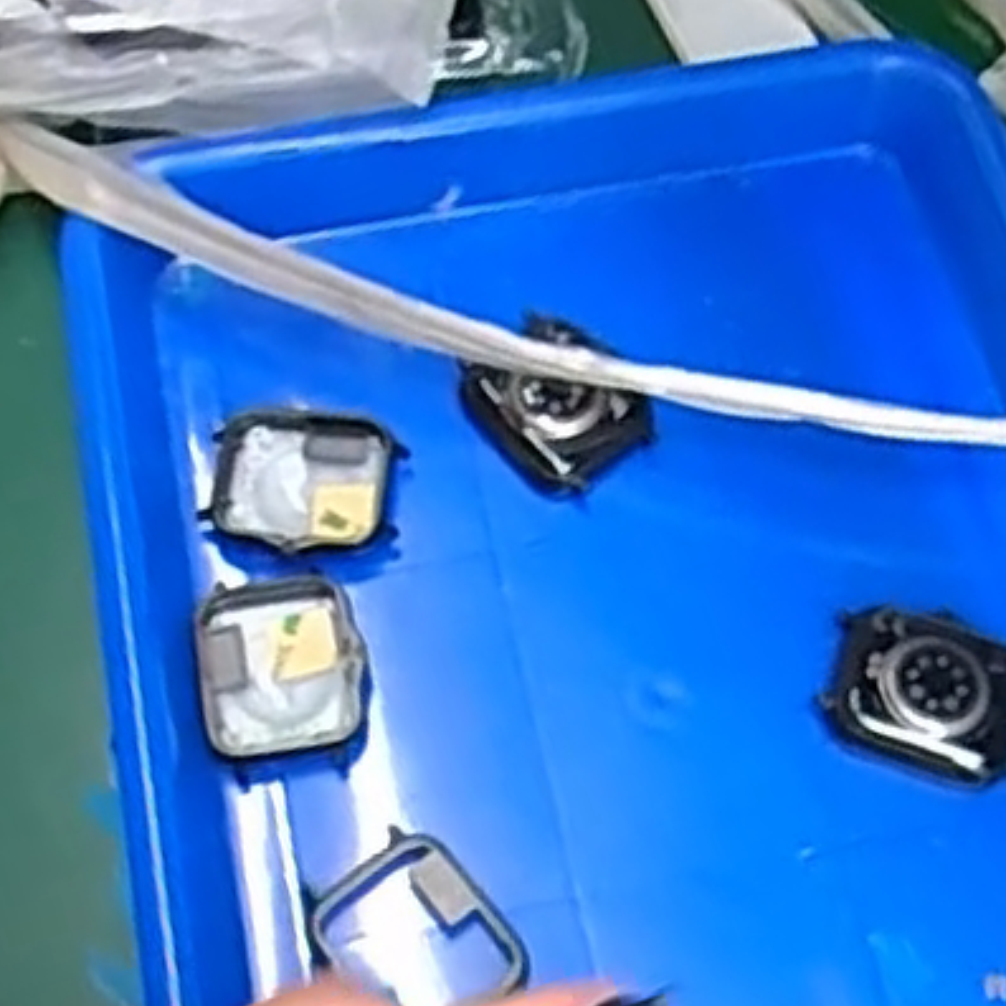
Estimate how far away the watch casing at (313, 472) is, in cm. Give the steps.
Opposite edges: (211, 480), (392, 480)
True size ≈ 4.6 cm
Apparent size = 392 - 211 = 181 px
Focal length ≈ 1630 px
Depth = focal length * true size / apparent size = 1630 * 4.6 / 181 = 41.4 cm
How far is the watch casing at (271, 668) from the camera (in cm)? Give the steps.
Opposite edges: (284, 577), (284, 757)
True size ≈ 4.3 cm
Apparent size = 757 - 577 = 180 px
Depth = focal length * true size / apparent size = 1630 * 4.3 / 180 = 38.9 cm
